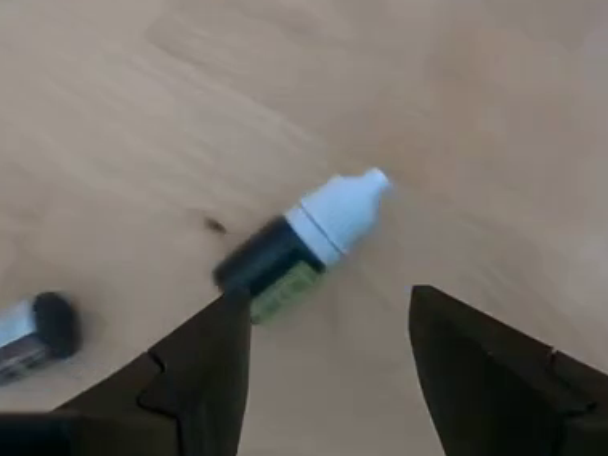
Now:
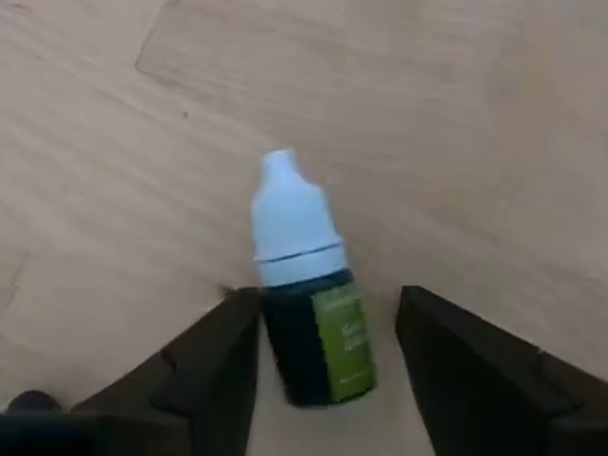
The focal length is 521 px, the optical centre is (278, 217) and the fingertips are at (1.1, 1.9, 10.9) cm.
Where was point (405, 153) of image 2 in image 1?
[364, 119]
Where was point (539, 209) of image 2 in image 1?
[467, 171]
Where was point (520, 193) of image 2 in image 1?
[453, 157]
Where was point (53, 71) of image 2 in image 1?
[81, 38]
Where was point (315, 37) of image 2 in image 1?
[293, 22]
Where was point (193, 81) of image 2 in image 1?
[193, 52]
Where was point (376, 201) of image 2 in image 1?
[340, 156]
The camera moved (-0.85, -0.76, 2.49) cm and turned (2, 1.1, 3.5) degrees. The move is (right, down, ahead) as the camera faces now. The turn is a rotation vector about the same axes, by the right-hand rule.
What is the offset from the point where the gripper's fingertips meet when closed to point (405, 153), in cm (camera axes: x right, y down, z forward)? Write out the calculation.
Match in image 1: (364, 119)
Lens distortion: small
Without the rotation = (364, 119) rotated by (-2, -1.1, -3.5) degrees = (348, 133)
Shift in x = 348 − 405 = -57 px
Pixels from centre = 348 − 278 = 70 px
Depth = (focal length × move right − pixels from centre × move ahead) ÷ shift = (521 × (-0.85) − 70 × 2.49) ÷ (-57) = (-442.85 − 174.3) ÷ (-57) = -617.15 ÷ (-57) = 10.8 cm
Right of the camera = (x − centre x) × depth ÷ focal length = (405 − 278) × 10.8 ÷ 521 = 2.6 cm
Down from the camera = (y − centre y) × depth ÷ focal length = (153 − 217) × 10.8 ÷ 521 = -1.3 cm
From the fingertips = (right, down, depth) − fingertips = (2.6, -1.3, 10.8) − (1.1, 1.9, 10.9) = (1.5, -3.2, -0.1) cm
If I closed now, would that point be between the fingertips? no
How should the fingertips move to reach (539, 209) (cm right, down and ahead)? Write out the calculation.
Match in image 1: (467, 171)
Lens distortion: small
Without the rotation = (467, 171) rotated by (-2, -1.1, -3.5) degrees = (453, 178)
Shift in x = 453 − 539 = -86 px
Pixels from centre = 453 − 278 = 175 px
Depth = (focal length × move right − pixels from centre × move ahead) ÷ shift = (521 × (-0.85) − 175 × 2.49) ÷ (-86) = (-442.85 − 435.75) ÷ (-86) = -878.6 ÷ (-86) = 10.2 cm
Right of the camera = (x − centre x) × depth ÷ focal length = (539 − 278) × 10.2 ÷ 521 = 5.1 cm
Down from the camera = (y − centre y) × depth ÷ focal length = (209 − 217) × 10.2 ÷ 521 = -0.2 cm
From the fingertips = (right, down, depth) − fingertips = (5.1, -0.2, 10.2) − (1.1, 1.9, 10.9) = (4.0, -2.1, -0.7) cm
If I closed now, would that point be between the fingertips? no
